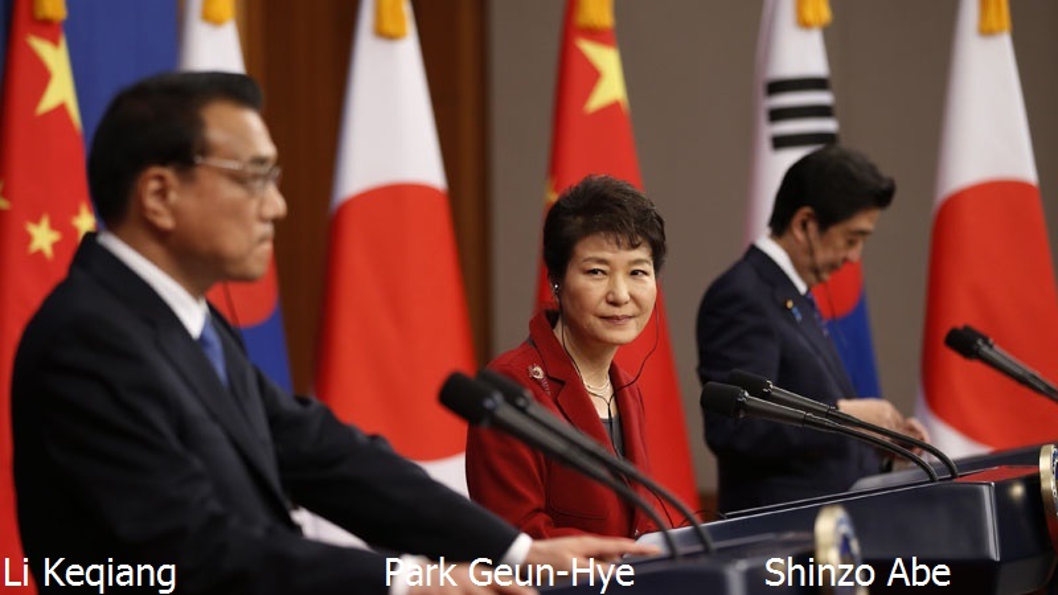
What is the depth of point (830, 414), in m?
5.12
